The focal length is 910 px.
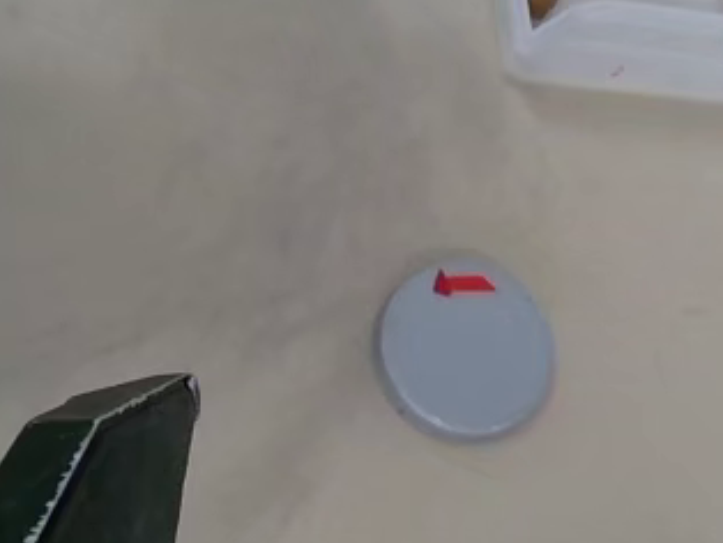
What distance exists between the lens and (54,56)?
265 millimetres

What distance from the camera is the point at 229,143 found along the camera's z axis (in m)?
0.267

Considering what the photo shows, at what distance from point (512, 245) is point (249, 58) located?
0.097 metres

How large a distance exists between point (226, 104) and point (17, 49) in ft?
0.195

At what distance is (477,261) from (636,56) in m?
0.092

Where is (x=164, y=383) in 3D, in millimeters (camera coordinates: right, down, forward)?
(-21, 12, 97)

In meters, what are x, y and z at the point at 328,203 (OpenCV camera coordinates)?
(-0.009, -0.020, 0.267)

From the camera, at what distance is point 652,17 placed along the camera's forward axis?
28.2cm

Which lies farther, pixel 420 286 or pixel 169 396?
pixel 420 286

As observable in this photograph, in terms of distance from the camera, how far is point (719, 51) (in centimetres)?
29.9

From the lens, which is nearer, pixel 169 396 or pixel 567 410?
pixel 169 396

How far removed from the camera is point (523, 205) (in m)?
0.280

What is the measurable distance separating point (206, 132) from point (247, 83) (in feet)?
0.069

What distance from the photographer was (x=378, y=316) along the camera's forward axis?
0.255 meters

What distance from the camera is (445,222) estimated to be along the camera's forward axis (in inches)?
10.73

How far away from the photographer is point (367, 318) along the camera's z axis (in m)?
0.255

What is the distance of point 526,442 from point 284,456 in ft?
0.221

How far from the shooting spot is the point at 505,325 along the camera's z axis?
0.259 meters

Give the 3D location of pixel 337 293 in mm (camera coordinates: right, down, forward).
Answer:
(-7, 6, 256)

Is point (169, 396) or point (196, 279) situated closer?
point (169, 396)

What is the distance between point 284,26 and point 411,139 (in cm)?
5.3
